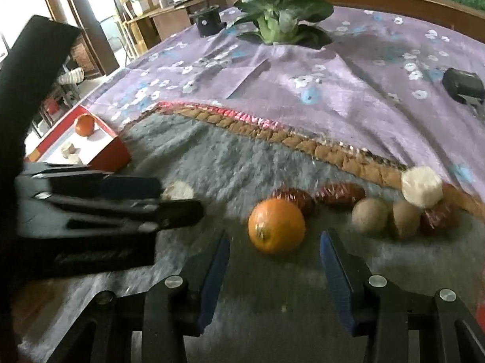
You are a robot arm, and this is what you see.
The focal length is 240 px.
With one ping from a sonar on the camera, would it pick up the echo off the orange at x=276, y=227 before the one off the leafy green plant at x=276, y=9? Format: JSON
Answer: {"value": "yes"}
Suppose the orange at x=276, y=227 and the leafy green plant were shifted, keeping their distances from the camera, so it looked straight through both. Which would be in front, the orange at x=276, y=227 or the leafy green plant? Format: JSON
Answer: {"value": "the orange"}
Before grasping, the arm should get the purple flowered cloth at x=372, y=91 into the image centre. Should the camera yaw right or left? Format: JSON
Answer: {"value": "right"}
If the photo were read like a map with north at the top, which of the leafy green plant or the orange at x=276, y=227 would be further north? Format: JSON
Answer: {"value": "the leafy green plant"}
